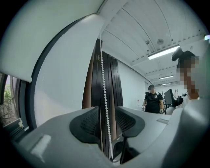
Query: Point (129,49) is how far from the camera?
A: 1.49 metres
B: 0.76 metres
C: 2.91 metres
D: 0.39 metres
Result: A
Query: Is point (120,45) at less than 0.62 metres from the camera?
A: No
B: Yes
Result: A
Query: Need depth of point (137,86) from the camera.
A: 1.62 metres
B: 2.33 metres
C: 1.13 metres
Result: B
Query: Out of point (108,51) and point (131,64), which is closer in?
A: point (131,64)
B: point (108,51)
Result: B
Query: Tell me the distance between the camera and point (70,99).
A: 0.08 metres
B: 0.12 metres
C: 0.19 metres
D: 0.05 metres
Result: C
